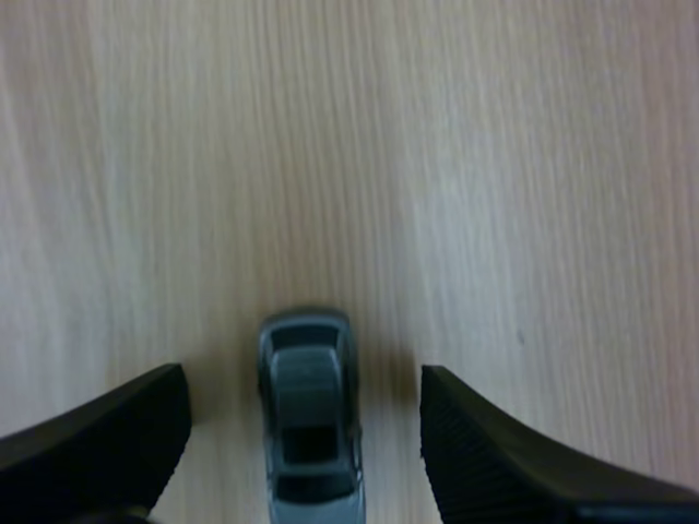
Depth estimate for the small grey toy car at <310, 431>, please. In centimetres, please. Write numbers in words. -> Ten centimetres
Depth estimate for the spot at pixel <343, 257>, please. In centimetres, please. Write numbers in words. -> Twelve centimetres
Depth estimate for the spot at pixel <363, 404>, please. In centimetres, please. Write numbers in words. -> Twelve centimetres
Depth estimate for the spot at pixel <485, 69>, please. In centimetres, please. Write numbers in words. -> Twelve centimetres
Depth estimate for the spot at pixel <149, 257>, please. In centimetres, please. Write numbers in words. -> Eleven centimetres
